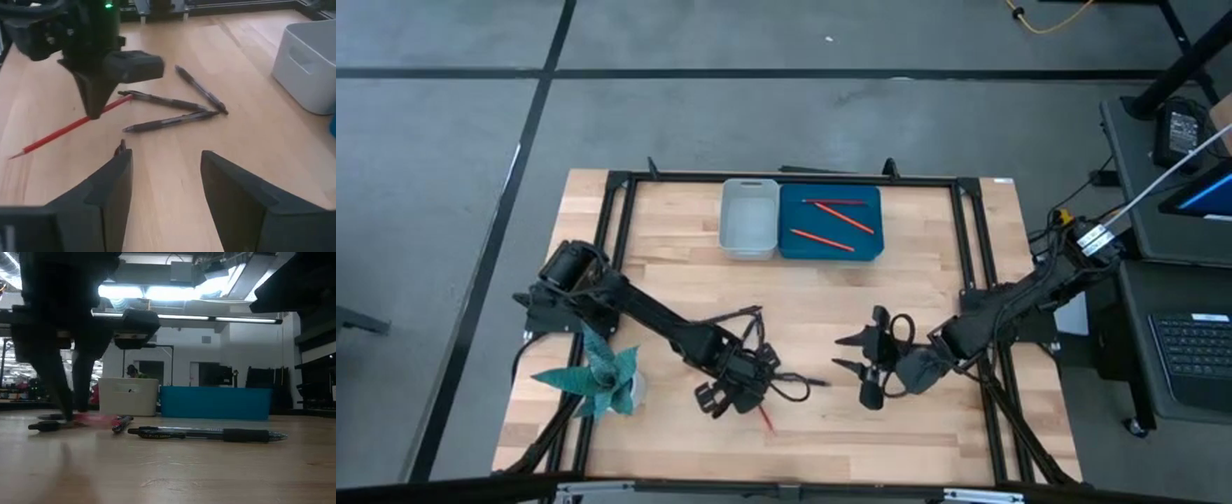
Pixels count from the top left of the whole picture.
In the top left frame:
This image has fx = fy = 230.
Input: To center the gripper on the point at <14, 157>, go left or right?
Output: Left.
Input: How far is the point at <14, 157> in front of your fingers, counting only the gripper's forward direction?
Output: Around 15.9cm to go.
